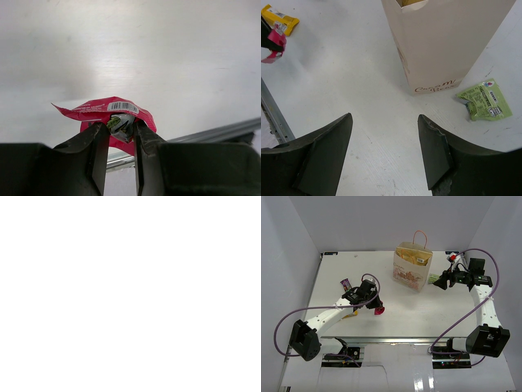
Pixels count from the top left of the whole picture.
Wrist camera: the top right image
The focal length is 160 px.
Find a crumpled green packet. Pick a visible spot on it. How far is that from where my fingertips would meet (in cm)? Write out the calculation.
Where the fingertips would meet: pixel (384, 118), depth ~ 14.9 cm
Crumpled green packet: pixel (484, 100), depth ~ 35.5 cm
Ahead = object depth - fingertip depth = 35.5 - 14.9 = 20.6 cm
Right of the fingertips ~ 21.5 cm
Down from the fingertips ~ -1.7 cm
Straight-line distance = sqrt(ahead**2 + right**2 + down**2) = sqrt(20.6**2 + 21.5**2 + (-1.7)**2) = 29.8 cm
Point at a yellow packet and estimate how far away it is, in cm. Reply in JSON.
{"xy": [277, 18], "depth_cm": 50.2}
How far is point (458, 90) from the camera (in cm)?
37.6
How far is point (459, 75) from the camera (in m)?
0.30
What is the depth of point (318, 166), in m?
0.08
